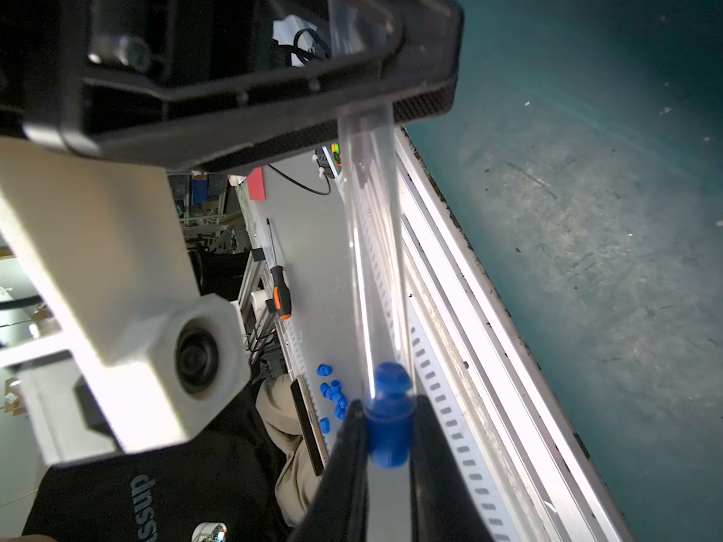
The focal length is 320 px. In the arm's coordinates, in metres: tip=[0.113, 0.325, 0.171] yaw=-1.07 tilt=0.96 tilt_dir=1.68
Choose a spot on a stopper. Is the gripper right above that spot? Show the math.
Stopper: pixel (389, 430)
Where the gripper would land: (600, 302)
Error right in the picture ≈ 0.012 m (as if seen from straight overhead; perspective puts the point's pixel left of the landing spot)
Error up in the picture ≈ 0.008 m (as if seen from straight overhead; perspective puts the point's pixel below the landing spot)
Picture right, in the arm's axes = (cos(yaw), sin(yaw)) = (cos(-1.07), sin(-1.07)) = (0.480, -0.877)
Picture up, in the arm's axes = (-sin(yaw), cos(yaw)) = (0.877, 0.480)
Move = error right × picture right + error up × picture up = 0.012 × (0.480, -0.877) + 0.008 × (0.877, 0.480) = (0.013, -0.007) m
Target = tip + move = (0.113, 0.325) + (0.013, -0.007) = (0.126, 0.318) m
Length of the move = √(0.013² + (-0.007)²) = 0.015 m
Lined up (within 0.02 m)? 0.015 < 0.02, so yes
